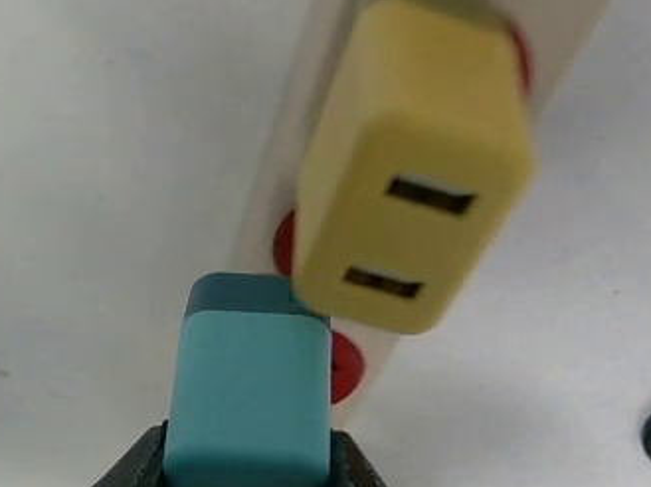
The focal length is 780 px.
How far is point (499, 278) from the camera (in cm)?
22.8
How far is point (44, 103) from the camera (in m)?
0.185
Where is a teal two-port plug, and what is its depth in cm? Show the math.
Position in the image: (246, 432)
Opposite edges: (169, 426), (329, 436)
Span in pixels = √((329 - 169)² + (436 - 426)²) = 160 px
Real span ≈ 2.5 cm
Distance from the camera = focal length · real span / span in pixels = 780 · 2.5 / 160 = 12.2 cm
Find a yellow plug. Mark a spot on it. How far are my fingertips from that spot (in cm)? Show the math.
Where the fingertips would meet: at (255, 445), depth ≈ 14.9 cm
Yellow plug: at (418, 165), depth ≈ 10.5 cm
Ahead = object depth - fingertip depth = 10.5 - 14.9 = -4.4 cm
Right of the fingertips ≈ 2.4 cm
Down from the fingertips ≈ -4.3 cm
Straight-line distance = √(ahead² + right² + down²) = √((-4.4)² + 2.4² + (-4.3)²) = 6.6 cm
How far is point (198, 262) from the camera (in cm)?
22.5
